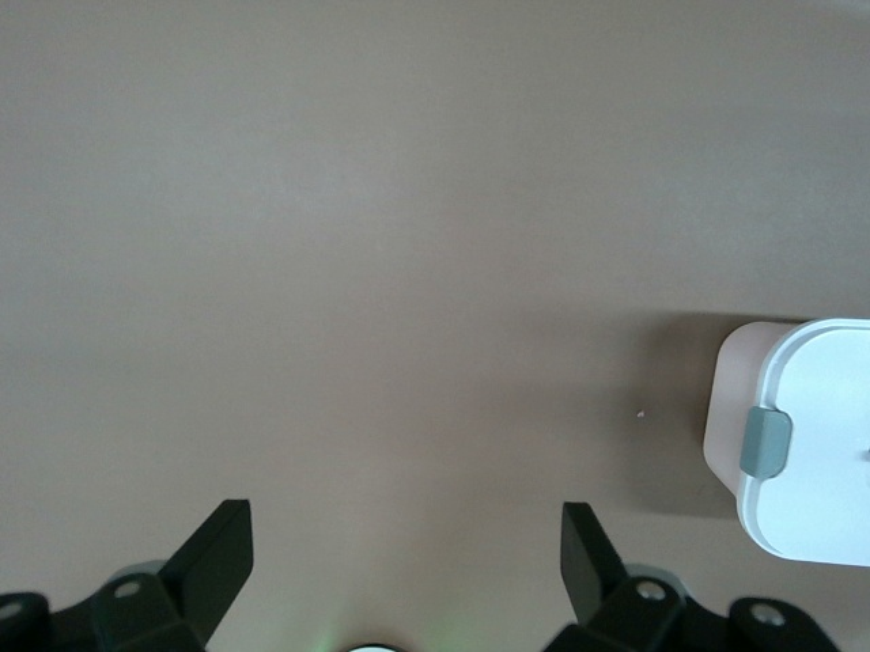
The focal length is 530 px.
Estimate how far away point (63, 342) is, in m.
0.633
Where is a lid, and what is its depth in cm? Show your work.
Location: (805, 458)
Edge pixels: (804, 325), (804, 558)
Apparent size = 558 - 325 = 233 px
True size ≈ 22.7 cm
Distance = focal length · true size / apparent size = 530 · 22.7 / 233 = 51.6 cm
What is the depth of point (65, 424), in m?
0.650
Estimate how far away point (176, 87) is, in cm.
58.3
